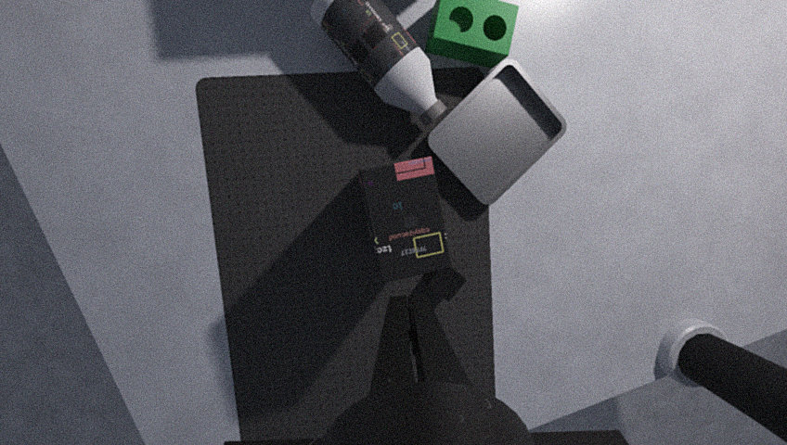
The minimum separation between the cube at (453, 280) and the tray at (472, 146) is 81 mm.
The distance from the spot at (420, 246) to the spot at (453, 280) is 146 mm.
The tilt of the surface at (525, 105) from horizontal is 0 deg.
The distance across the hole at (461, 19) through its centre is 26 mm.
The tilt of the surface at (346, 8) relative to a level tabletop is 15 deg.
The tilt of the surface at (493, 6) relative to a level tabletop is 0 deg.
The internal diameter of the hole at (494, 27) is 26 mm.
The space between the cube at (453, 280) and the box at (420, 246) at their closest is 33 mm.
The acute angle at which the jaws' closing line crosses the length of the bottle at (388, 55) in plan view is 49 deg.
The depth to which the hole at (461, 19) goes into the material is 13 mm.
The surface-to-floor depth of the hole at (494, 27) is 35 mm.
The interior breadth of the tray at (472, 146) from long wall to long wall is 100 mm.
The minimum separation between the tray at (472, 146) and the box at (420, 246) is 31 mm.
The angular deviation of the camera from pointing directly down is 9 deg.
